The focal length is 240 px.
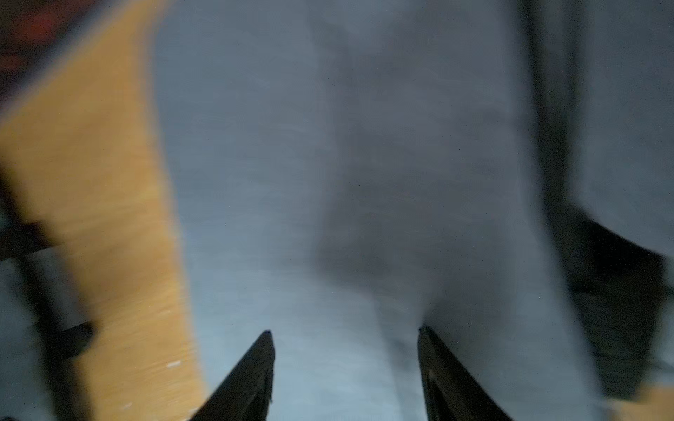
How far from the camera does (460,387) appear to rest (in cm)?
6.7

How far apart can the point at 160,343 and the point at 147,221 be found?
0.133 m

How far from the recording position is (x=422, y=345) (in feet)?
0.482

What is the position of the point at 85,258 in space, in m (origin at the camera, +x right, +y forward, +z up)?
(-0.317, 0.298, -0.057)

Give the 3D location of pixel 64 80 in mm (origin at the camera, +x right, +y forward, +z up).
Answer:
(-339, 294, 150)

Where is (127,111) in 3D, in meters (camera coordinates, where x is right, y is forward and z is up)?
(-0.239, 0.270, 0.105)

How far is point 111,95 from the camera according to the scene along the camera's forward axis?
0.900ft

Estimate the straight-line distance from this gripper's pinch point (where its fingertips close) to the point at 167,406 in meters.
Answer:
0.317

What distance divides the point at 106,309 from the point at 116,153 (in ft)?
0.591

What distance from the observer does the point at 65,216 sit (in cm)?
30.2

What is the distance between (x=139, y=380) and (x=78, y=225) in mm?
195

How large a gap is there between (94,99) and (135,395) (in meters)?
0.339

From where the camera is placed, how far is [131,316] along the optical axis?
0.929 ft

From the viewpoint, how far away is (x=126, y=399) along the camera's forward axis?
0.294m

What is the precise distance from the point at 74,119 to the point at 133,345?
0.888ft

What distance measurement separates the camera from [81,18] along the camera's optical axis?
0.277 meters

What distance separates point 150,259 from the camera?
0.885 ft

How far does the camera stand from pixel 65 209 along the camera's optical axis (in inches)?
11.88

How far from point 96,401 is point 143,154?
0.310 metres
